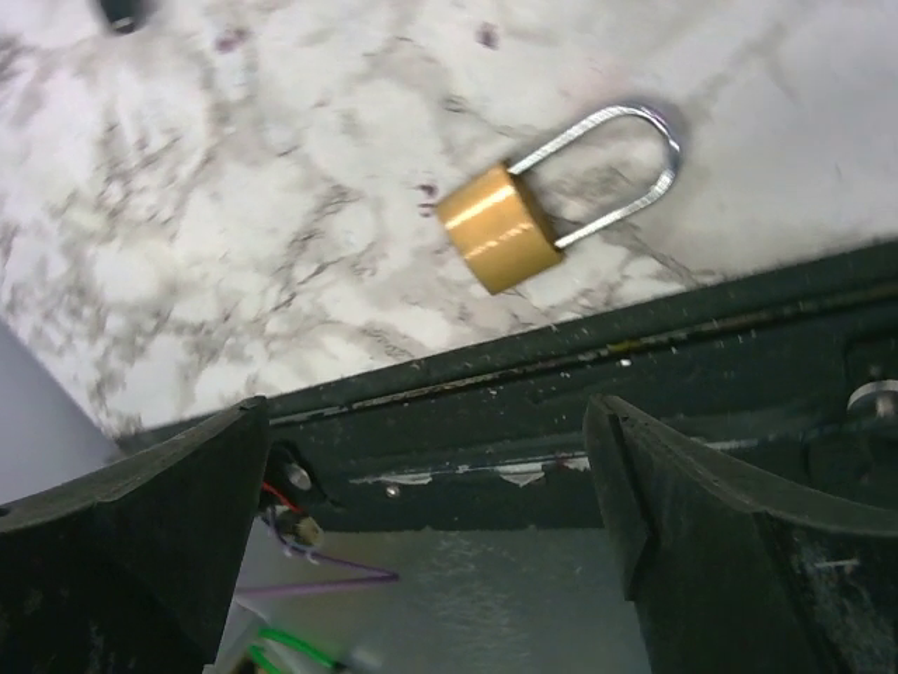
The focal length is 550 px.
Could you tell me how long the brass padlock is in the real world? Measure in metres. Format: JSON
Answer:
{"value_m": 0.108}
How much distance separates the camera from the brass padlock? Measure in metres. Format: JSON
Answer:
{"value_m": 0.261}
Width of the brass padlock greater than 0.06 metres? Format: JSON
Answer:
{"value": false}
